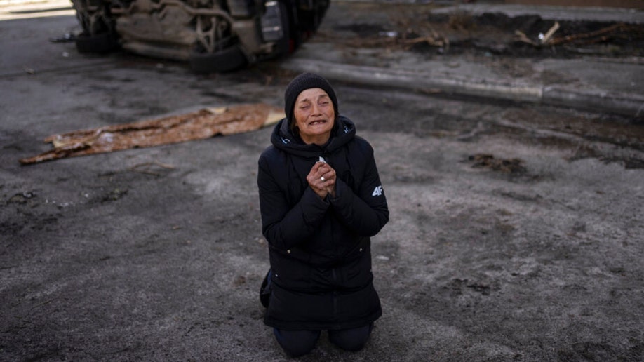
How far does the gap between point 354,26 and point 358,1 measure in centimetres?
268

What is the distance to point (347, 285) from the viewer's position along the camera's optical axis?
121 inches

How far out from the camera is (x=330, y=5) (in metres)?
14.1

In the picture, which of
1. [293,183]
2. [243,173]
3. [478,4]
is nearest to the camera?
[293,183]

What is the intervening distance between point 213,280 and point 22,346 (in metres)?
1.10

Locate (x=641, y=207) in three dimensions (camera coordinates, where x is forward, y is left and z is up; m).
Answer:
(4.53, -2.27, -0.19)

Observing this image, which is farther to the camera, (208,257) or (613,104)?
(613,104)

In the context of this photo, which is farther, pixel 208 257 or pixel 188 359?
pixel 208 257

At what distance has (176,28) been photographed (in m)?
10.0

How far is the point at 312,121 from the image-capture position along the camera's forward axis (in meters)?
2.96

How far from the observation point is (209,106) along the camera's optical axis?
312 inches

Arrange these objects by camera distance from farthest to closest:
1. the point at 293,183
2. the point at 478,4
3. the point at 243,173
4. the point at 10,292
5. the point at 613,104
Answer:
1. the point at 478,4
2. the point at 613,104
3. the point at 243,173
4. the point at 10,292
5. the point at 293,183

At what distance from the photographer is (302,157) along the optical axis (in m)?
3.04

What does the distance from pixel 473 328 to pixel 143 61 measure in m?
9.42

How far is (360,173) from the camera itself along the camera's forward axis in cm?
306

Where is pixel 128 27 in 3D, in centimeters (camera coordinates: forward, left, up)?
(1103, 335, 265)

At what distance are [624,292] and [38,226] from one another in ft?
12.9

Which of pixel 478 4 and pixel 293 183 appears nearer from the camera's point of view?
pixel 293 183

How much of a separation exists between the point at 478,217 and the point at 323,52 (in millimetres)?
6180

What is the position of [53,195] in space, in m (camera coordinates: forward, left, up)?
(5.27, 2.21, -0.12)

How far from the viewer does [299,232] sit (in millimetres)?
2887

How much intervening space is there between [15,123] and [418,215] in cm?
513

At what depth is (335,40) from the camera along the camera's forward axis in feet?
36.6
